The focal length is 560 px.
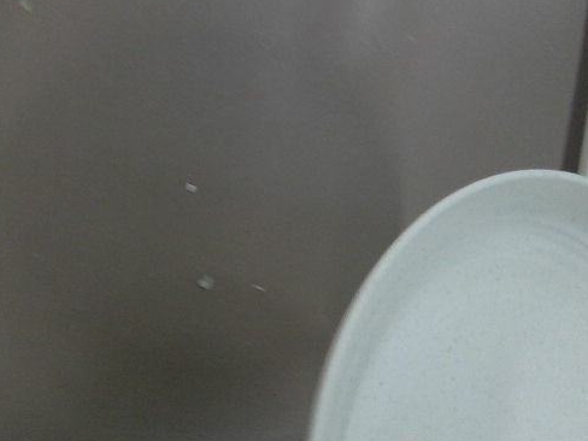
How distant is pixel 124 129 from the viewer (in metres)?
0.256

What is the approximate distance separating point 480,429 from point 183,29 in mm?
215

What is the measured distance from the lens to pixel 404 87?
327mm

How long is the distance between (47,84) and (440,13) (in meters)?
0.231

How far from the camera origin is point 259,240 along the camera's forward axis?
28.5 centimetres

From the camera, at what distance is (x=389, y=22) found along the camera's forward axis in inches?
12.74

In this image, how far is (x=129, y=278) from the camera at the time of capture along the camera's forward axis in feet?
0.838

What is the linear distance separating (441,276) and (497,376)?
43 millimetres

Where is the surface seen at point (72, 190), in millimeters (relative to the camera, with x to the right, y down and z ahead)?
(-99, -13, 245)

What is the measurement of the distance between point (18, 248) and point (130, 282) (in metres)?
0.050

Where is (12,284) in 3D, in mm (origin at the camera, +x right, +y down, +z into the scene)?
(-119, 27, 233)

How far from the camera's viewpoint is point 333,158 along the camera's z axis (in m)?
0.305

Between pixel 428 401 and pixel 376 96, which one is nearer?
pixel 428 401

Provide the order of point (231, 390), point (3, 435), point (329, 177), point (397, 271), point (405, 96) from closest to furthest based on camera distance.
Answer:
point (397, 271), point (3, 435), point (231, 390), point (329, 177), point (405, 96)

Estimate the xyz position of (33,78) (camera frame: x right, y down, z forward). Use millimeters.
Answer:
(-115, -62, 239)

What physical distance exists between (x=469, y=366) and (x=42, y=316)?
0.571 feet

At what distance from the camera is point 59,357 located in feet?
0.792

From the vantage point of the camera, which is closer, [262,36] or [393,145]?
[262,36]

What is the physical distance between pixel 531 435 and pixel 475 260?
6.8 centimetres

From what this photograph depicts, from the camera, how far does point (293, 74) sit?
0.295m

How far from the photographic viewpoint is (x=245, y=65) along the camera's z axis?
0.930ft

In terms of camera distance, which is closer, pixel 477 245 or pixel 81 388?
pixel 477 245

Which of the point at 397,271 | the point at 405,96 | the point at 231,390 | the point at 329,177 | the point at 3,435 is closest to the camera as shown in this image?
the point at 397,271
